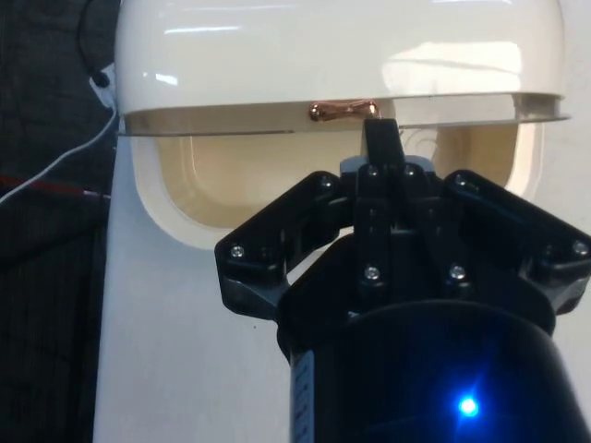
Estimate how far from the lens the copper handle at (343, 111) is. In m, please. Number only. 0.352
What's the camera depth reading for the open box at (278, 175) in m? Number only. 0.630
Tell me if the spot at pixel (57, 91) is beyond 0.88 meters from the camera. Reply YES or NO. YES
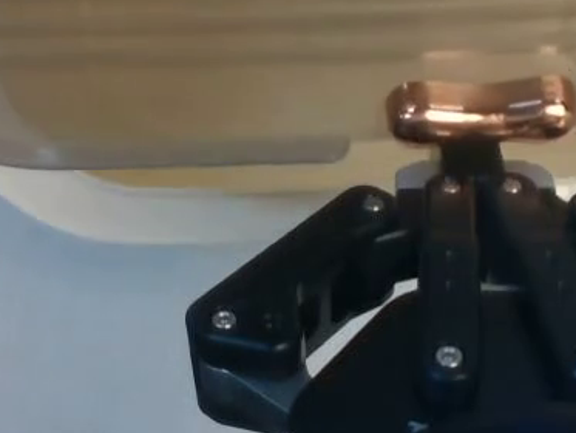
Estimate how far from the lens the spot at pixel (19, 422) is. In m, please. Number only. 0.508
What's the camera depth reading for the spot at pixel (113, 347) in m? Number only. 0.496
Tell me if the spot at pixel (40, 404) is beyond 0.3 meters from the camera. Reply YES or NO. YES
